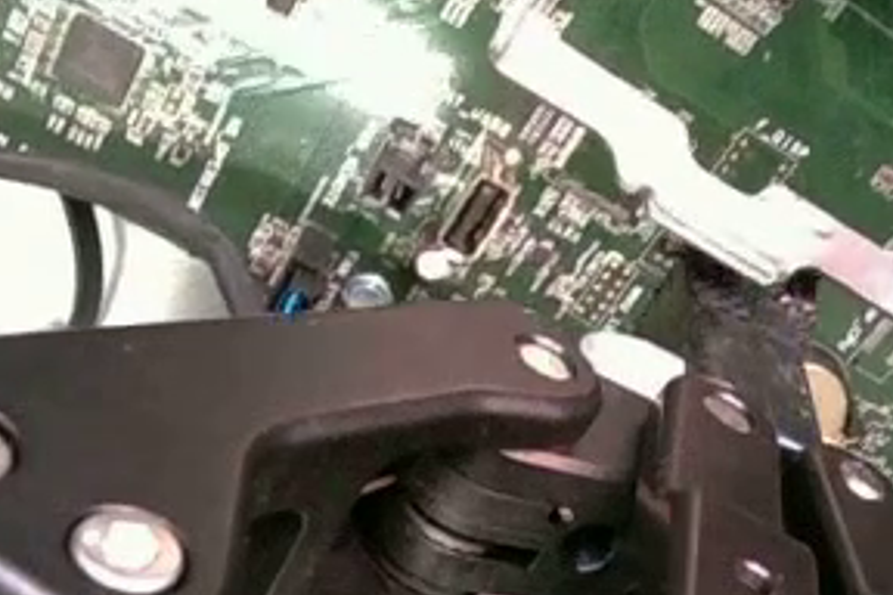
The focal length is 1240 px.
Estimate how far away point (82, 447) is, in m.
0.08
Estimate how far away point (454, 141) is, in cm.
19.0
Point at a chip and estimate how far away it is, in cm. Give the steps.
Position in the image: (97, 66)
Opposite edges: (80, 96), (113, 29)
Size in the image = √((113 - 80)² + (96 - 29)²) = 75 px
Physical size ≈ 1.1 cm
Distance from the camera = focal length · physical size / size in the image = 1240 · 1.1 / 75 = 18.2 cm
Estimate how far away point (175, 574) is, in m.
0.07
